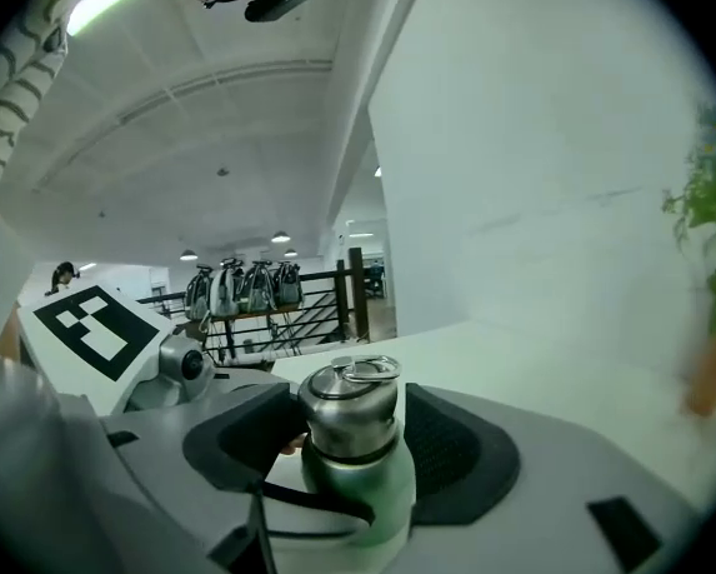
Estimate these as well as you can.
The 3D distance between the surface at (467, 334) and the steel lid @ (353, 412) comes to 0.506 meters.
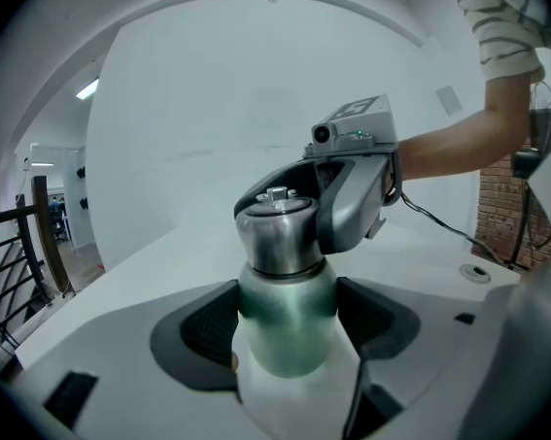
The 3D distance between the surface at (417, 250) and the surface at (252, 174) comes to 0.565 meters.
